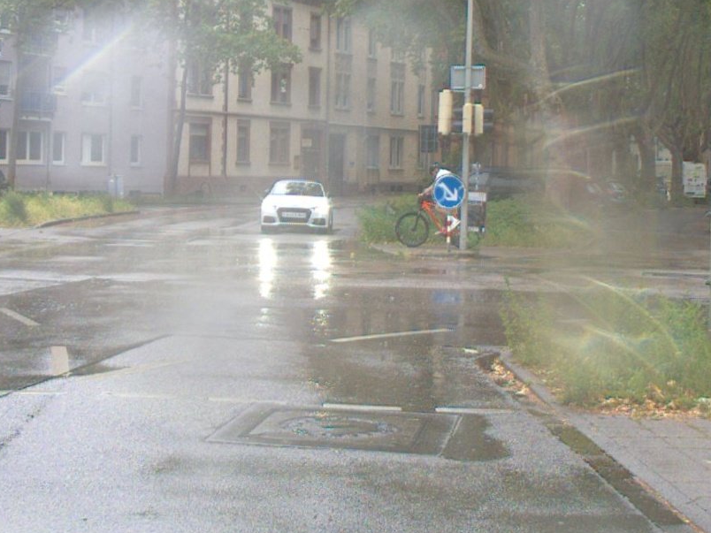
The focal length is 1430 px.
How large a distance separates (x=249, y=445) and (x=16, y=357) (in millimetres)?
22843

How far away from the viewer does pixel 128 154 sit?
2732 inches

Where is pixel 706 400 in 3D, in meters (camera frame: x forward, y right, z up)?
(9.41, 2.25, -0.82)

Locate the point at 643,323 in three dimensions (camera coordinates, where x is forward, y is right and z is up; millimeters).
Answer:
(11132, 2202, -408)

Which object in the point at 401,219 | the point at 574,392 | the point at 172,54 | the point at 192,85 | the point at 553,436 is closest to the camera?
the point at 553,436

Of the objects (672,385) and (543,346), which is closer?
(672,385)

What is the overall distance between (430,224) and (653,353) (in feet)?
67.3

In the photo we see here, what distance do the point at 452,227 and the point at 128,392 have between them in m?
18.9

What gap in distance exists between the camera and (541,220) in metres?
35.2

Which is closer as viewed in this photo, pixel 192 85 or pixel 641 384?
pixel 641 384

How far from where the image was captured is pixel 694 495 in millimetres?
7028

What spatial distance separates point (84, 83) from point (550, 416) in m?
59.5

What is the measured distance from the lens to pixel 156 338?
11.9 m

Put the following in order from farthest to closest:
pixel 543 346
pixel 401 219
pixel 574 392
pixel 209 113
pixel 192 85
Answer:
pixel 209 113 > pixel 192 85 > pixel 401 219 > pixel 543 346 > pixel 574 392

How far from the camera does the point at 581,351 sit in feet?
36.1

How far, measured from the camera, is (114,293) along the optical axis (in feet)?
51.3

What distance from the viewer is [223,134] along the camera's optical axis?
76.4 metres

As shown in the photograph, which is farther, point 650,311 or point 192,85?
point 192,85

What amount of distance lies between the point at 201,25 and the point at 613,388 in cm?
5912

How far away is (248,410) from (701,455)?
2.70 metres

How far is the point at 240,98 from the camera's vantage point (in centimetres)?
7779

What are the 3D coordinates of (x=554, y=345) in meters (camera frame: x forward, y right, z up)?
(10.94, 1.49, -0.56)

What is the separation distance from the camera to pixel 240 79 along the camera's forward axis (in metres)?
77.9
